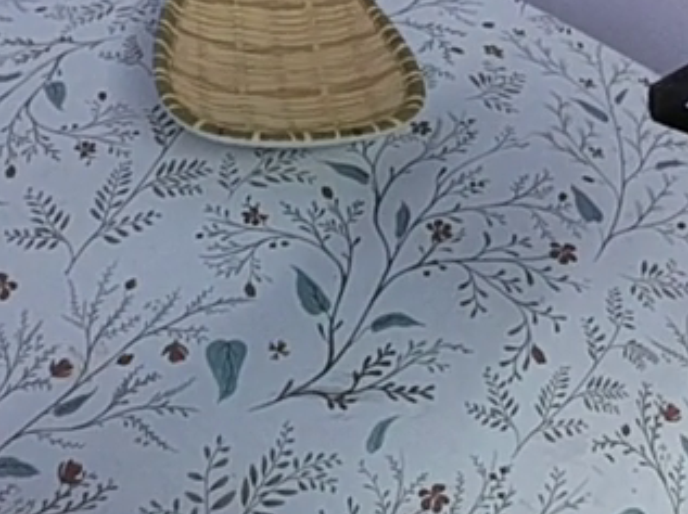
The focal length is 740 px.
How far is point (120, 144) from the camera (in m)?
0.415
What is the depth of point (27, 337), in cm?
32.0
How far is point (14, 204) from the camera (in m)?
0.367
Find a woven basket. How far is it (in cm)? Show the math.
Position in the image: (268, 57)
Opposite edges: (154, 54), (415, 61)
Span in pixels = √((415 − 154)² + (61 − 54)²) = 261 px
Real span ≈ 16.6 cm
Depth = focal length × real span ÷ span in pixels = 740 × 16.6 ÷ 261 = 47.1 cm
